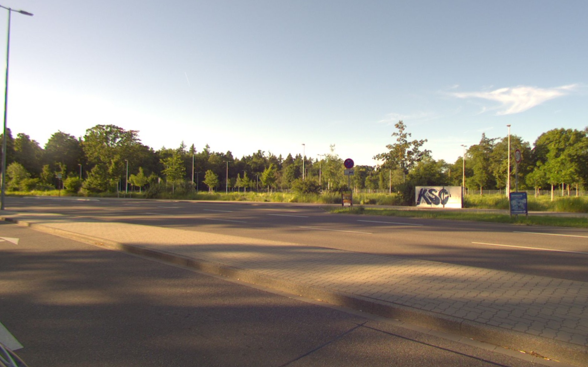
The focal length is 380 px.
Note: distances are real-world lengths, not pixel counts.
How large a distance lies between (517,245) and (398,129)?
815 inches

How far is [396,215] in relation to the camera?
60.9ft

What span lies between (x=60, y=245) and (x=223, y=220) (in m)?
7.53

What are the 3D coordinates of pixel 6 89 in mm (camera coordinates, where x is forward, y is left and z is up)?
(23941, 17506, 5592)

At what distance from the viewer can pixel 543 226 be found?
13.6 meters

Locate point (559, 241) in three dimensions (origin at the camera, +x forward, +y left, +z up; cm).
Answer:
(921, -673, -143)

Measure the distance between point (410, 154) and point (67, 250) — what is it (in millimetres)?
23142

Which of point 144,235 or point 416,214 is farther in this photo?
point 416,214

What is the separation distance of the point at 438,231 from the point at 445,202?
44.6 ft

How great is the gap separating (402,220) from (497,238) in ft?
22.9

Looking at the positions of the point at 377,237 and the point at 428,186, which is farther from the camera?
the point at 428,186

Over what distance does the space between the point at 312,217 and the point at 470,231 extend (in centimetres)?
798

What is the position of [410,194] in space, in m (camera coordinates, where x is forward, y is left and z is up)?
(26.42, -8.36, -0.79)

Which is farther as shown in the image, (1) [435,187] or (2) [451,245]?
(1) [435,187]

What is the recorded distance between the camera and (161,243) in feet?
29.3

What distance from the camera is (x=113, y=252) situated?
343 inches

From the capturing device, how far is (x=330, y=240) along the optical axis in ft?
32.9

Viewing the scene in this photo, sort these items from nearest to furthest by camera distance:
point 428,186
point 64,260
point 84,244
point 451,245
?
point 64,260 < point 451,245 < point 84,244 < point 428,186

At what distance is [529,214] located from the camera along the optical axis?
1494cm

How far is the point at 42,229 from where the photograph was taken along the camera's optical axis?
13382 millimetres

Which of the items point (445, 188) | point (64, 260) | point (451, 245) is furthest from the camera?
point (445, 188)

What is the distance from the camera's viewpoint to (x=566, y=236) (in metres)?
10.4

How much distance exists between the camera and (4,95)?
23.8m
